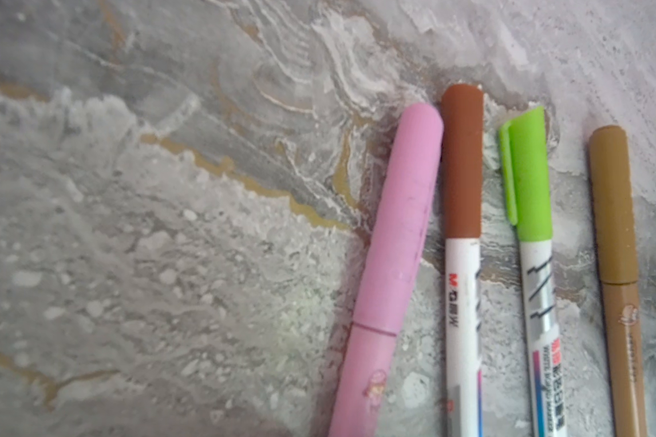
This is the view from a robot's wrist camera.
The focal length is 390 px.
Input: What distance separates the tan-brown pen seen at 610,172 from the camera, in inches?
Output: Approx. 6 in
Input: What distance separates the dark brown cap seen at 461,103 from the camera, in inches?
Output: Approx. 4 in
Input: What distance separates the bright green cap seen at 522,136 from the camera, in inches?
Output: Approx. 5 in
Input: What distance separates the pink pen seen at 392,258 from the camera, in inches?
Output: Approx. 4 in
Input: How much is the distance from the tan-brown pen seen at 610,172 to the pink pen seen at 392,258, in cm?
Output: Approx. 11 cm
